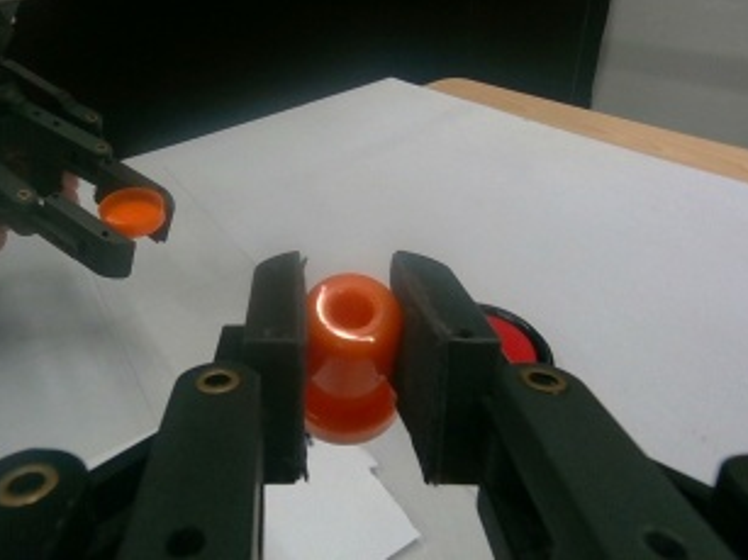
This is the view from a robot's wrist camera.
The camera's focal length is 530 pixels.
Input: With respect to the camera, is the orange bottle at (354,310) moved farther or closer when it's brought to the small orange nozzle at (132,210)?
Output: farther
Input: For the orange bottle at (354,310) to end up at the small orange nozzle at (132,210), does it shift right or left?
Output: left
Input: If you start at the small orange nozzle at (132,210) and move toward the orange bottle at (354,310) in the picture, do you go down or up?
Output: down
